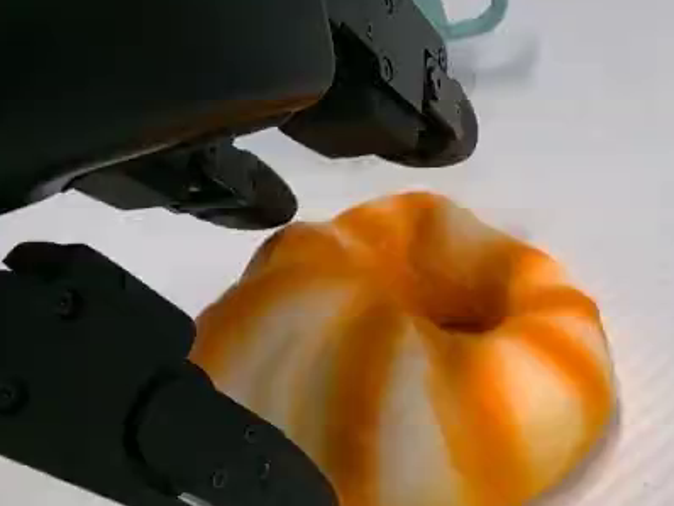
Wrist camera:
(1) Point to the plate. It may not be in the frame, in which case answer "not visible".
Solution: not visible
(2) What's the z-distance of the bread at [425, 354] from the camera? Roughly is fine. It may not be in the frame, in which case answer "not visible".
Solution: 15 centimeters
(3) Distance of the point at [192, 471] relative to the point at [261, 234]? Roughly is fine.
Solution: 17 centimeters
